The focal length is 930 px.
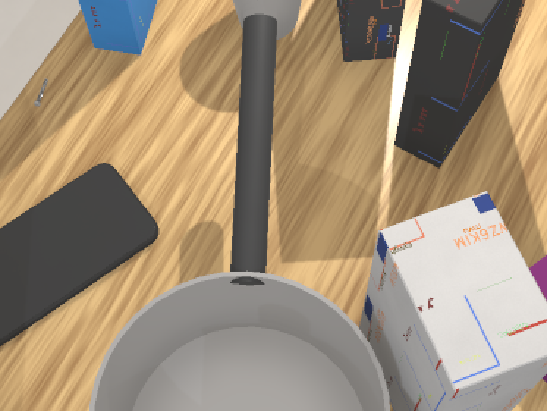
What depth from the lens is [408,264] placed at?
0.47m

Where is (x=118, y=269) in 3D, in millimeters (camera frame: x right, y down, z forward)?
(-111, 46, 657)

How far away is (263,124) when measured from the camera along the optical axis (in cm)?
57.7

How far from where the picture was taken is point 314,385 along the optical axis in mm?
614

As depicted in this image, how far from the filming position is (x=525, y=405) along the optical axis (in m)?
0.61

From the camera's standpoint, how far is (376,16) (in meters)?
0.68

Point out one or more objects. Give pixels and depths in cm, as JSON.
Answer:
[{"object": "box", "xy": [456, 322], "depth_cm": 45.6}]

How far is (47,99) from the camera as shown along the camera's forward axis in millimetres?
719

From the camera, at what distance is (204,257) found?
659 millimetres

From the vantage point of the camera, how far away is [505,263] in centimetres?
46.8

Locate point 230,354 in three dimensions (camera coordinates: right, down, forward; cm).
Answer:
(-2.9, 10.1, 62.4)
